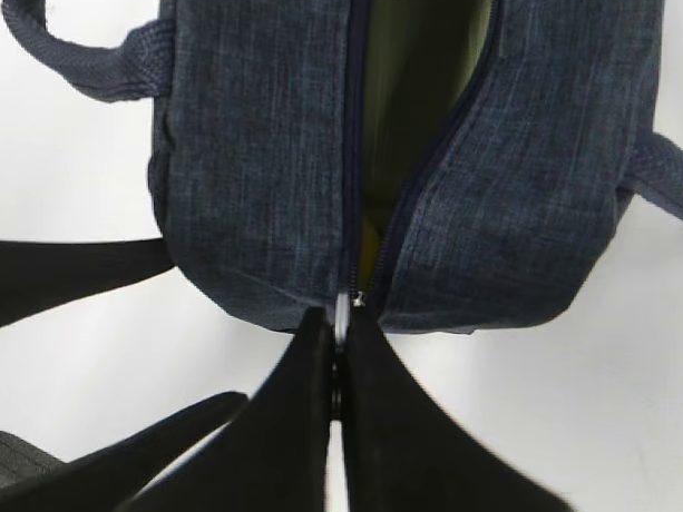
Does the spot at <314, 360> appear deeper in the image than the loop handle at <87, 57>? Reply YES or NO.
NO
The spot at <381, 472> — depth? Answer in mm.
I'd say 65 mm.
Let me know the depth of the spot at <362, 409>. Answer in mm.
About 81 mm.
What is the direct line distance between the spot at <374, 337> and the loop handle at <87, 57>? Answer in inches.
Approximately 4.3 in.
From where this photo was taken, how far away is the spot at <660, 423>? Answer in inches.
Close to 11.1 in.
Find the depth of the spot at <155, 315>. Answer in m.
Estimated at 0.344 m.
